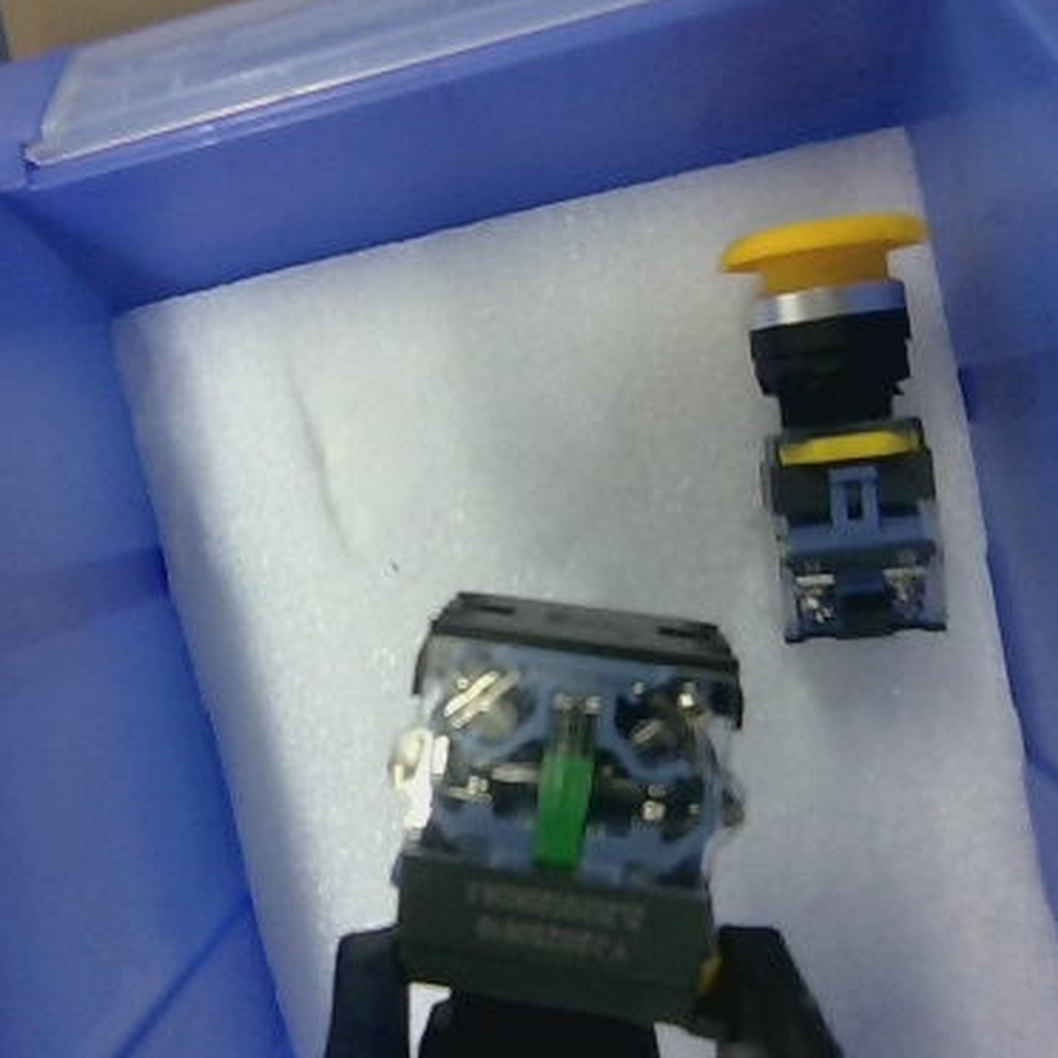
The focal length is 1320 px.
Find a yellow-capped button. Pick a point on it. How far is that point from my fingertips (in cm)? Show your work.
Where the fingertips would meet: at (559, 1012), depth ~ 16.0 cm
Yellow-capped button: at (826, 251), depth ~ 23.9 cm
Ahead = object depth - fingertip depth = 23.9 - 16.0 = 7.9 cm
Right of the fingertips ~ 5.4 cm
Down from the fingertips ~ -11.0 cm
Total distance = sqrt(ahead**2 + right**2 + down**2) = sqrt(7.9**2 + 5.4**2 + (-11.0)**2) = 14.6 cm
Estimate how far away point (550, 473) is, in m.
0.280
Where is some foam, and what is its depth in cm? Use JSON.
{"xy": [510, 405], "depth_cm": 28.0}
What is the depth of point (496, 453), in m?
0.281
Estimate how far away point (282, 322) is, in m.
0.284
